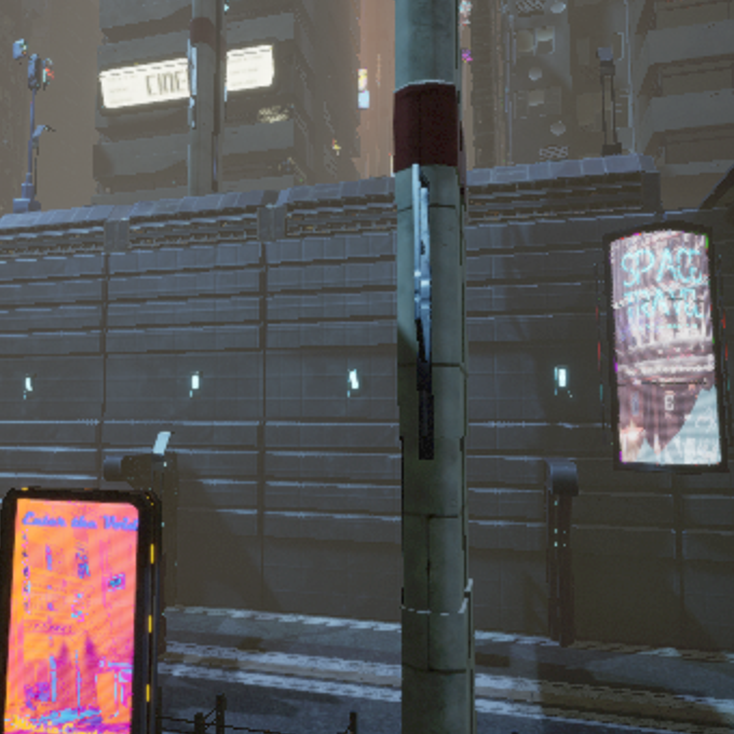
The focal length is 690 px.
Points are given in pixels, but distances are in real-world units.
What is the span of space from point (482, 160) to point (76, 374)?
72.6 feet

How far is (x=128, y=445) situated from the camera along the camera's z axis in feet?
76.0

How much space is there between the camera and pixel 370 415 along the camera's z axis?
21.7 m

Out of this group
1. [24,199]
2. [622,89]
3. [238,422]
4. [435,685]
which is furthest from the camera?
[622,89]

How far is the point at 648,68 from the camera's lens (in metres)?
30.5

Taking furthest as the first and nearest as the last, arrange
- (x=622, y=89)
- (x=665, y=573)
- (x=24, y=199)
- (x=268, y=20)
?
(x=268, y=20)
(x=622, y=89)
(x=24, y=199)
(x=665, y=573)

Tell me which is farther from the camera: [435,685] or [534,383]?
[534,383]

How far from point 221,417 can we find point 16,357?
8431 mm

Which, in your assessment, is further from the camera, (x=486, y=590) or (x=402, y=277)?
(x=486, y=590)

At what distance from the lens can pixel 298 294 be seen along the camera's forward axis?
22.5 m

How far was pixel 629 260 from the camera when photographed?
20449mm

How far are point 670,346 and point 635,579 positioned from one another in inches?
257

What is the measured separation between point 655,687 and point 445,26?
14.9 m

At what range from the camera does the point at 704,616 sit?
64.2 feet

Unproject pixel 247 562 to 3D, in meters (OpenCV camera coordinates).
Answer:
(-3.93, 6.25, 22.16)

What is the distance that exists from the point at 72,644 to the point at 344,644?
7249 mm

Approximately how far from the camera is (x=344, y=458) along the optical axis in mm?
21583

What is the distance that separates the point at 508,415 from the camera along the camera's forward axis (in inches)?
825

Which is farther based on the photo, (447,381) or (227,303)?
(227,303)

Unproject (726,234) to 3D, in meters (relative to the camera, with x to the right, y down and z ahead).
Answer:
(9.85, -3.71, 20.03)

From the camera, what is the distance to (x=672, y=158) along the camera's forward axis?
3006 centimetres

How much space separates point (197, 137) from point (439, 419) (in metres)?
21.9

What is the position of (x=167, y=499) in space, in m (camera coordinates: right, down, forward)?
(-6.46, 4.23, 21.78)
